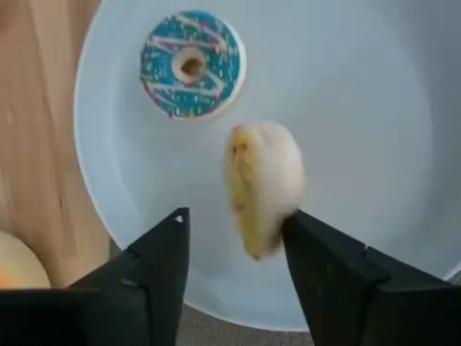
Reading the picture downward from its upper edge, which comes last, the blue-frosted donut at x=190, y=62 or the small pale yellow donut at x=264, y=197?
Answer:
The small pale yellow donut.
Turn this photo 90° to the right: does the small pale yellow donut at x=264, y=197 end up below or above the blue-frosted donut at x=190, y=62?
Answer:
Below.
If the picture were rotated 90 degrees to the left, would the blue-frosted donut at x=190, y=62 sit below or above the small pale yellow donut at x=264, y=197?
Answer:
Below.
